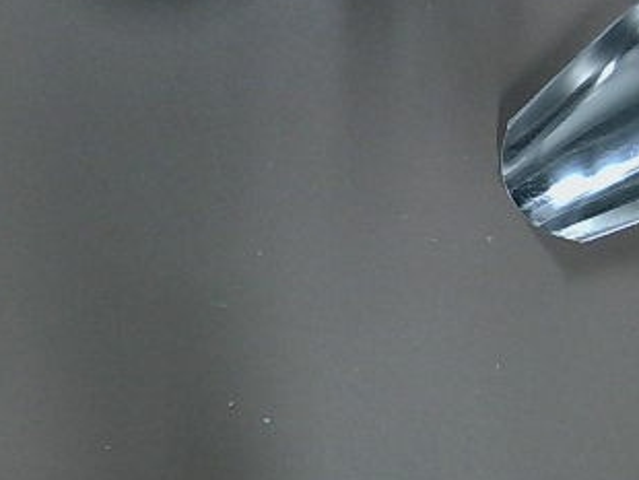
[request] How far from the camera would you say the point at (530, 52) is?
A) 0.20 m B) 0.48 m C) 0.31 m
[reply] B) 0.48 m
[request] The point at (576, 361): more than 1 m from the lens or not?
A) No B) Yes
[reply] A) No
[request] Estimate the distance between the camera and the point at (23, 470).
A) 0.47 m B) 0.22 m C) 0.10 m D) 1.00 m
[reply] A) 0.47 m
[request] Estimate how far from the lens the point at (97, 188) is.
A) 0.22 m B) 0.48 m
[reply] B) 0.48 m
